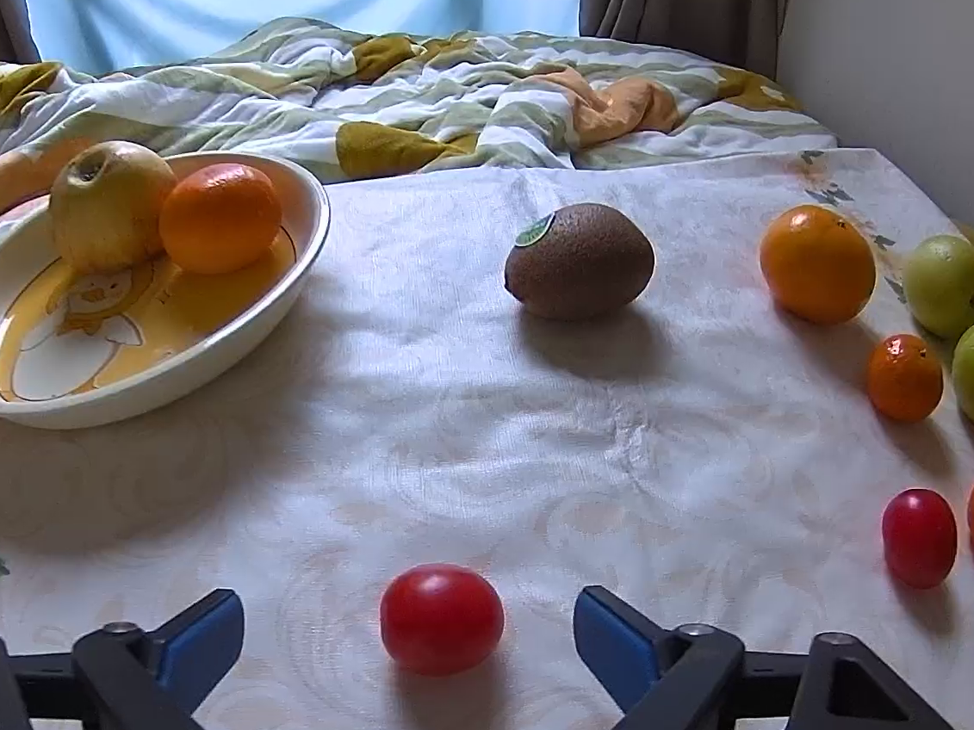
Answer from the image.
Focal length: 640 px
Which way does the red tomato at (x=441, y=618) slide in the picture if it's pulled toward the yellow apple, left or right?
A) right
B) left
B)
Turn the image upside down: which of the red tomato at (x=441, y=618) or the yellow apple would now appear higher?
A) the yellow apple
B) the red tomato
B)
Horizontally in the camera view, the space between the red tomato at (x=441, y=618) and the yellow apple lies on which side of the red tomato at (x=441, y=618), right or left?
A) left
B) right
A)
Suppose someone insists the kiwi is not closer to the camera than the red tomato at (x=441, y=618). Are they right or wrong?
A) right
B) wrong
A)
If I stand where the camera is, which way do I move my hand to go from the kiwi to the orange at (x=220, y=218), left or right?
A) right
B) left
B)
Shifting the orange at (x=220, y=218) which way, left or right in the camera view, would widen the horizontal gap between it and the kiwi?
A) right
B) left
B)
